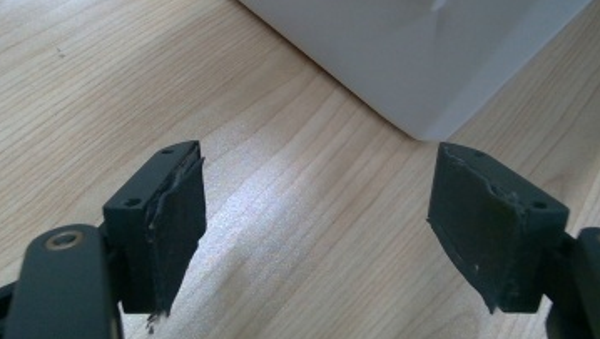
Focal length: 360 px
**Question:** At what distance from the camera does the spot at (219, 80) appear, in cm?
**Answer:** approximately 17.2 centimetres

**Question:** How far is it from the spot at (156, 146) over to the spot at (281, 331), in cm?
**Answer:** approximately 9.2 centimetres

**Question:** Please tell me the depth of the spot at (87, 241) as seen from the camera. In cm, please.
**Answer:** approximately 7.0 centimetres

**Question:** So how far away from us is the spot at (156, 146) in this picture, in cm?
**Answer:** approximately 15.5 centimetres

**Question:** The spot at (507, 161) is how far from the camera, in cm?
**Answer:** approximately 16.8 centimetres

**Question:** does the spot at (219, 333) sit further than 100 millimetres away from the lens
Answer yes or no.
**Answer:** yes

